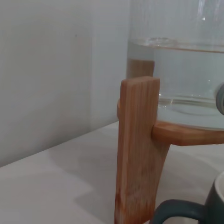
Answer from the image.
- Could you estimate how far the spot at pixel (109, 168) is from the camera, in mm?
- 369 mm
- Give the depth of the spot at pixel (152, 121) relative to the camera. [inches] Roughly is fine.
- 9 in
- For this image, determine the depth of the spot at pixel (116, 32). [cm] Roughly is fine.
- 48 cm
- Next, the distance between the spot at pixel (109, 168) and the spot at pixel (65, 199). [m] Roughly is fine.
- 0.08 m
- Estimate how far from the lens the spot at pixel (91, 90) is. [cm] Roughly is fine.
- 46 cm
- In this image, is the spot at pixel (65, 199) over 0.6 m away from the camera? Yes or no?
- no
